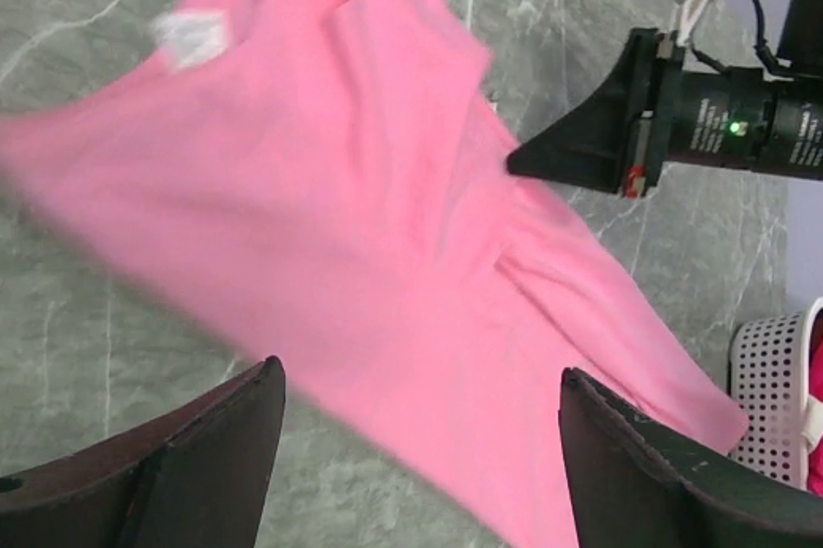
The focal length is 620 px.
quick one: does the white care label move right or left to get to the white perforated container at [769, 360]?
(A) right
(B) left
(A)
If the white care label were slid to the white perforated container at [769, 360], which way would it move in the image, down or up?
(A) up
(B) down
(B)
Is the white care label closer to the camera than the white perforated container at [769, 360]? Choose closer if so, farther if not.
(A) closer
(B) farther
(A)
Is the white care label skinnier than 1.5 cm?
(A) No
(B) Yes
(A)
